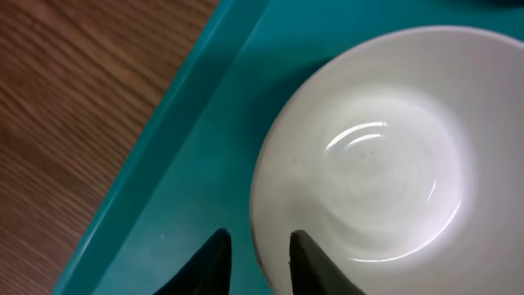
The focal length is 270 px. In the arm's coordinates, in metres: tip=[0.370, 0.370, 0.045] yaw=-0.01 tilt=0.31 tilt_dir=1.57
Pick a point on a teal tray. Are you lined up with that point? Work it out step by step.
Teal tray: pixel (196, 173)
Where the gripper would land: (260, 202)
Offset right in the picture ≈ -0.033 m
Offset up in the picture ≈ 0.016 m
Picture right, in the arm's axes = (cos(yaw), sin(yaw)) = (cos(-0.01), sin(-0.01)) = (1.000, -0.010)
Picture up, in the arm's axes = (-sin(yaw), cos(yaw)) = (0.010, 1.000)
Move = offset right · picture right + offset up · picture up = -0.033 · (1.000, -0.010) + 0.016 · (0.010, 1.000) = (-0.033, 0.016) m
Goal = tip + move = (0.370, 0.370) + (-0.033, 0.016) = (0.337, 0.386) m
Length of the move = √((-0.033)² + 0.016²) = 0.037 m
Lined up (within 0.02 m)? 0.037 ≥ 0.02, so no
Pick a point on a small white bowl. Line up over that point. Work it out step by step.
Small white bowl: pixel (369, 155)
Where the gripper would land: (260, 202)
Offset right in the picture ≈ 0.050 m
Offset up in the picture ≈ 0.027 m
Picture right, in the arm's axes = (cos(yaw), sin(yaw)) = (cos(-0.01), sin(-0.01)) = (1.000, -0.010)
Picture up, in the arm's axes = (-sin(yaw), cos(yaw)) = (0.010, 1.000)
Move = offset right · picture right + offset up · picture up = 0.050 · (1.000, -0.010) + 0.027 · (0.010, 1.000) = (0.050, 0.026) m
Goal = tip + move = (0.370, 0.370) + (0.050, 0.026) = (0.420, 0.396) m
Length of the move = √(0.050² + 0.026²) = 0.056 m
Lined up to begin with (within 0.02 m)? 0.056 ≥ 0.02, so no
